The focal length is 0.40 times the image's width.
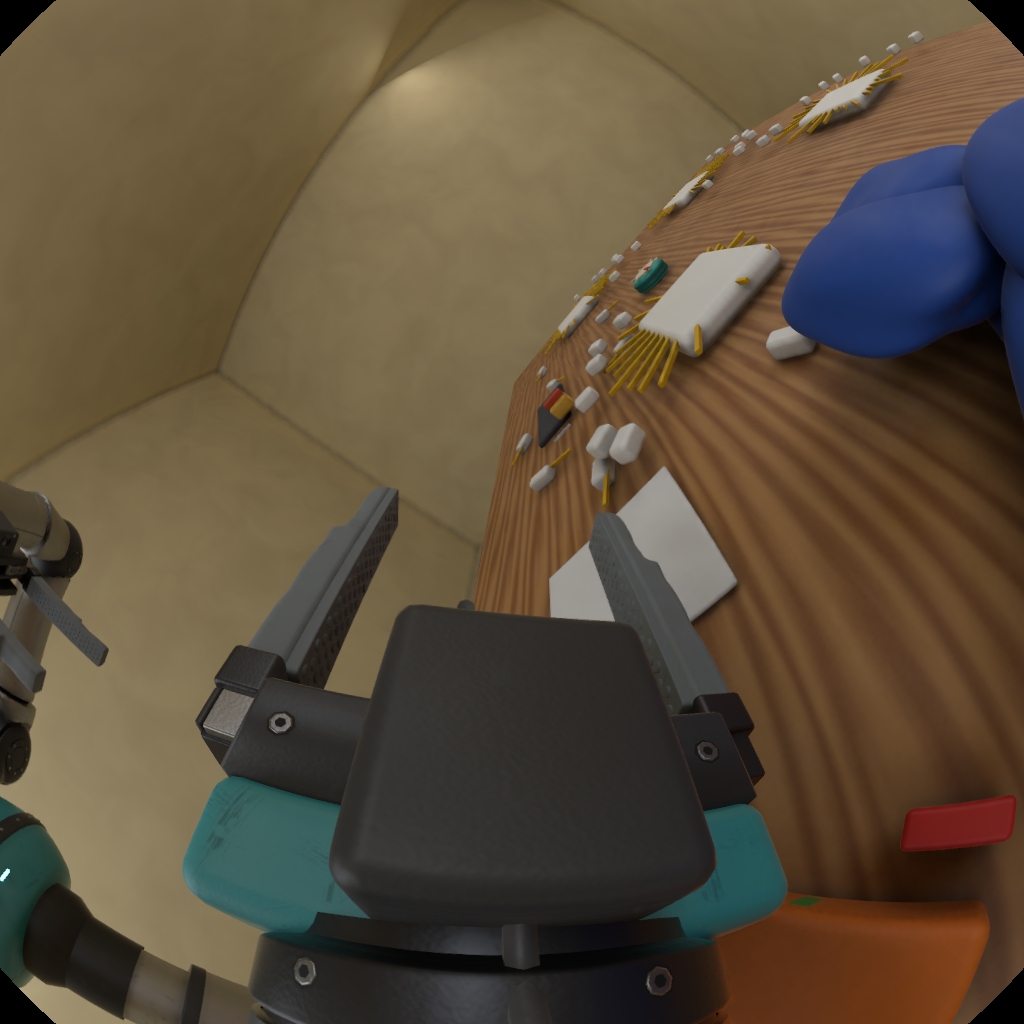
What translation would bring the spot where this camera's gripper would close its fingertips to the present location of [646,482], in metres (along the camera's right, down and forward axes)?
(0.099, -0.023, 0.105)

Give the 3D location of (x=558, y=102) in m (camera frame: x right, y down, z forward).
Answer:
(0.294, -2.590, 1.685)

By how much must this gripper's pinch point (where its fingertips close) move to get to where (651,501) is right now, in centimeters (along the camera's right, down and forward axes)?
(9.3, -0.9, 7.9)

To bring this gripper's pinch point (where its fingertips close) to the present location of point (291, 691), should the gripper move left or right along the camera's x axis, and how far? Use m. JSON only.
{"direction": "left", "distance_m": 0.029}

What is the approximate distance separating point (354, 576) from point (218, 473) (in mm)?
2646

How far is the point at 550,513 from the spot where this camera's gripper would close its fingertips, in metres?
0.230

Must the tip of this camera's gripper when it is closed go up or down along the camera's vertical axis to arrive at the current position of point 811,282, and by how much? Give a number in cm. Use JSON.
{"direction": "up", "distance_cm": 8.6}

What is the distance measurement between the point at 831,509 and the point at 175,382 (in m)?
3.392

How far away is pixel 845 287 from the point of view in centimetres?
8.8

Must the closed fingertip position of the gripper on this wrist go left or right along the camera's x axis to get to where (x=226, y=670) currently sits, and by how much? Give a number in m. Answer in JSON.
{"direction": "left", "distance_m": 0.049}

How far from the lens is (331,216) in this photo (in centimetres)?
210.8

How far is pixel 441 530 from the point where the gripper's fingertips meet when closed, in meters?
3.114

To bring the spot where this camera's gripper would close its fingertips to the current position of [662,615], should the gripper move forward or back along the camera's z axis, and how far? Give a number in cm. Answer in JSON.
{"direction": "back", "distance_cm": 6.3}

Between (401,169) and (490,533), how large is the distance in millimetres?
2740

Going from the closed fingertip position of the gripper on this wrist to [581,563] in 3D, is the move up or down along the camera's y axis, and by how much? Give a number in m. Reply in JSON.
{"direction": "down", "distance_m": 0.033}

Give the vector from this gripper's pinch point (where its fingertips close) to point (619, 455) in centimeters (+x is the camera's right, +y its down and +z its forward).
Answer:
(7.9, -4.1, 10.4)

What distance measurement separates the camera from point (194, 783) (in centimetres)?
97.0

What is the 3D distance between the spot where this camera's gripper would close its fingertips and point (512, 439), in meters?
0.631

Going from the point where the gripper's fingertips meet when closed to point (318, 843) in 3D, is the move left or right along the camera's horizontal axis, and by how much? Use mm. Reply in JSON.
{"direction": "left", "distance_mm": 17}

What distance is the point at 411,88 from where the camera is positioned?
1.628 metres
